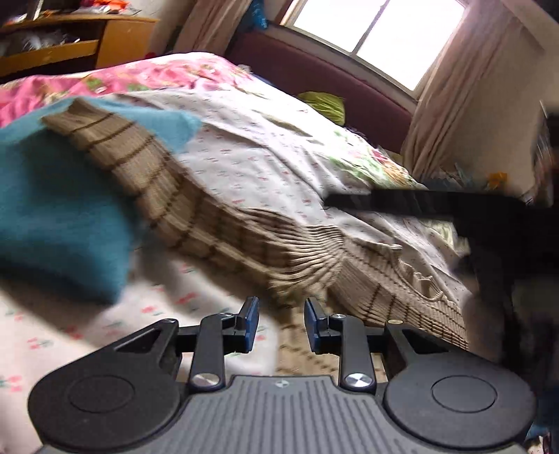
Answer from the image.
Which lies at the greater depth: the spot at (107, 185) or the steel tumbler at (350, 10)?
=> I don't see any steel tumbler in this image.
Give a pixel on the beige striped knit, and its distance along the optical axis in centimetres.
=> (216, 223), 24.6 centimetres
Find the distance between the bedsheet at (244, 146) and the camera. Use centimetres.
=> 41.3 centimetres
